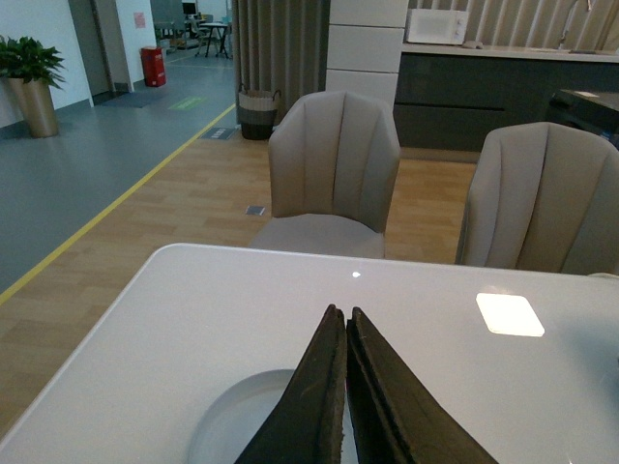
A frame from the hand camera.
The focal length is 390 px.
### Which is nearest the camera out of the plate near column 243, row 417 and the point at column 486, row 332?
That's the plate near column 243, row 417.

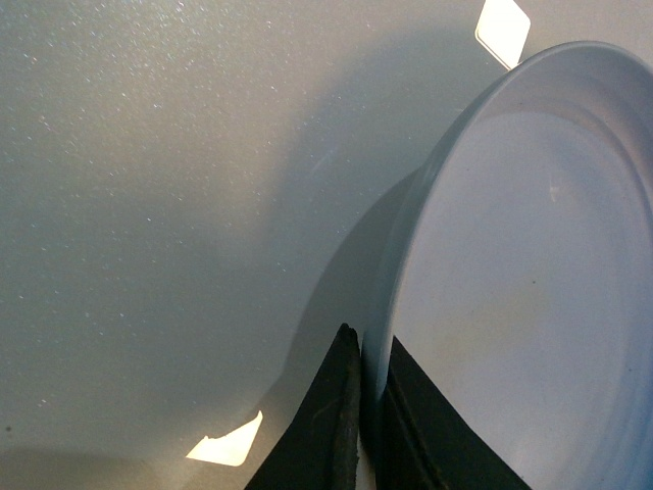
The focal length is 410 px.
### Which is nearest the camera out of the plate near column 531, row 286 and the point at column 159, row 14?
That's the point at column 159, row 14.

